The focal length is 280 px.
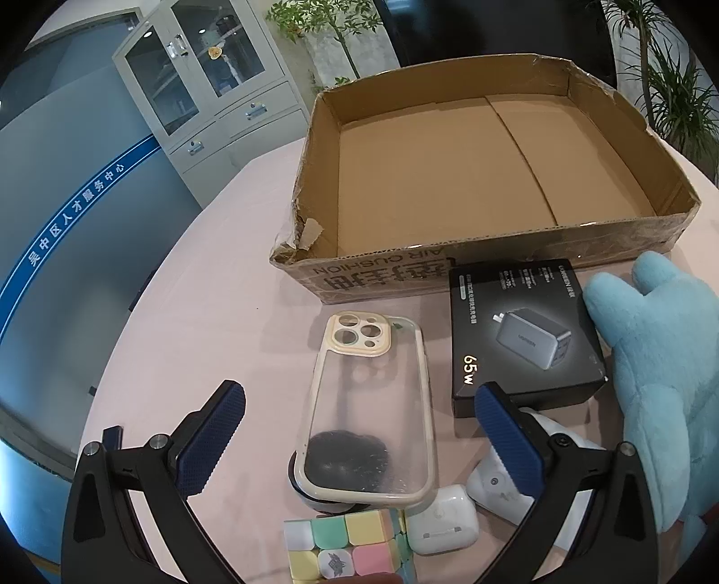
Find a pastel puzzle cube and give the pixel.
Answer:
(348,550)

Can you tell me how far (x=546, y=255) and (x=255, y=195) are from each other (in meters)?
0.710

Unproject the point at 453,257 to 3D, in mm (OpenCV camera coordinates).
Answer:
(68, -28, 187)

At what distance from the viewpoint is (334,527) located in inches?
3.93

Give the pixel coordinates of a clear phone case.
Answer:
(371, 413)

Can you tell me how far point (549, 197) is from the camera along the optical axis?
223mm

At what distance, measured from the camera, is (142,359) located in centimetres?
39.0

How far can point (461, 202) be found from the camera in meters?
0.263

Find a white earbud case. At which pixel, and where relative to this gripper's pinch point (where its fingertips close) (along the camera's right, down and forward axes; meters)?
[443, 526], offset (0.050, 0.099, -0.018)

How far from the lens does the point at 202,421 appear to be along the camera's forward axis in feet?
0.241

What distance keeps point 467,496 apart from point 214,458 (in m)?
0.139

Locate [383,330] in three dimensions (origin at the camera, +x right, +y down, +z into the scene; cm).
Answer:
(1.9, 2.7, 21.1)

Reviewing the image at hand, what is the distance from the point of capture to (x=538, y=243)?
0.519ft

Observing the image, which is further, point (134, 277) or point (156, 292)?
point (134, 277)

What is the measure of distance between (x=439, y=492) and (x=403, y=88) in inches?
18.64

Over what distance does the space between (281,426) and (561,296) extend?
0.850ft

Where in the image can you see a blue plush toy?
[661, 373]

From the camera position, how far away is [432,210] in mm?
271

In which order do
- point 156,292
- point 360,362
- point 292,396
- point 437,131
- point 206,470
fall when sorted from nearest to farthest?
point 206,470, point 360,362, point 292,396, point 437,131, point 156,292

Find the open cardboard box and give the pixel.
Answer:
[382,274]

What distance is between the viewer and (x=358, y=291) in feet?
0.813

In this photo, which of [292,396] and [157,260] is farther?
[157,260]
